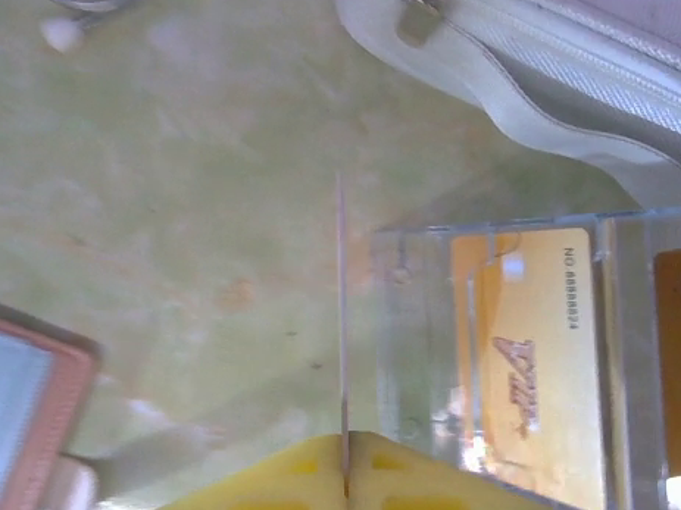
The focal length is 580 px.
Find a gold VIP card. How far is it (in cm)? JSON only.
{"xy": [527, 346], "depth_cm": 18.8}
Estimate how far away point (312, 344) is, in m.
0.233
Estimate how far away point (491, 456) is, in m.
0.203
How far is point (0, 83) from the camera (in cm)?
22.5
